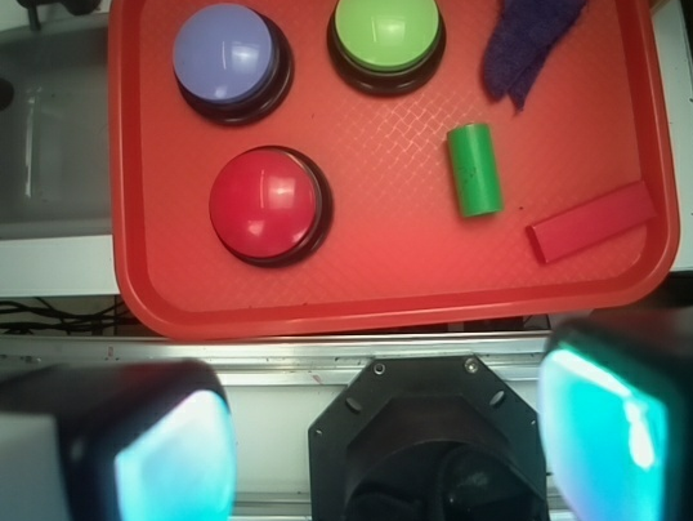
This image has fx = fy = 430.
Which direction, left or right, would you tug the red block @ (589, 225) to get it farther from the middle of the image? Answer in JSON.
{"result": "right"}

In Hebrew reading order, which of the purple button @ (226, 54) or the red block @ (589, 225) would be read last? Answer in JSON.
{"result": "the purple button"}

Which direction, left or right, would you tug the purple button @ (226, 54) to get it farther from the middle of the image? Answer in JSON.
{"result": "left"}

